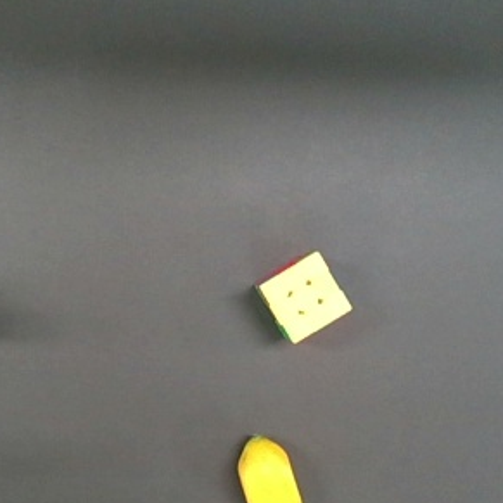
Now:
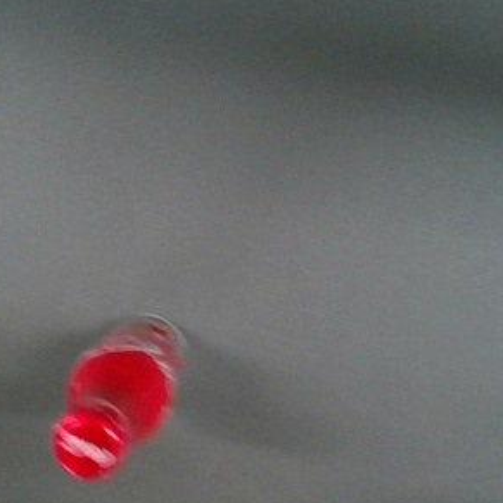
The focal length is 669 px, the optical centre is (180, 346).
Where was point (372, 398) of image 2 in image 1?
[63, 292]
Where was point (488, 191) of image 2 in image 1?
[116, 133]
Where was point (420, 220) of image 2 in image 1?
[73, 159]
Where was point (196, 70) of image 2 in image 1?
out of view
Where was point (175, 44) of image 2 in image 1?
out of view
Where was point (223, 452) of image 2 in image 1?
out of view
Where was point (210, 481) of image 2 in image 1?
out of view
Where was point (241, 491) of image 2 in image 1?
out of view
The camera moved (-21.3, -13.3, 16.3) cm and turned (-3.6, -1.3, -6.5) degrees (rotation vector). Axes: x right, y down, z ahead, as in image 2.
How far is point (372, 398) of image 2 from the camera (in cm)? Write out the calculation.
Same point in image 1: (63, 292)
Lens distortion: small
Without the rotation = (63, 292) rotated by (3.6, 1.3, 6.5) degrees = (87, 238)
Shift in x = 87 − 372 = -285 px
Pixels from centre = 87 − 180 = -93 px
Depth = (focal length × move right − pixels from centre × move ahead) ÷ shift = (669 × (-21.3) − (-93) × 16.3) ÷ (-285) = (-14249.7 − (-1515.9)) ÷ (-285) = -12733.8 ÷ (-285) = 44.7 cm
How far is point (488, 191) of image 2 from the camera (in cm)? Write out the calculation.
Same point in image 1: (116, 133)
Lens distortion: small
Without the rotation = (116, 133) rotated by (3.6, 1.3, 6.5) degrees = (157, 81)
Shift in x = 157 − 488 = -331 px
Pixels from centre = 157 − 180 = -23 px
Depth = (focal length × move right − pixels from centre × move ahead) ÷ shift = (669 × (-21.3) − (-23) × 16.3) ÷ (-331) = (-14249.7 − (-374.9)) ÷ (-331) = -13874.8 ÷ (-331) = 41.9 cm
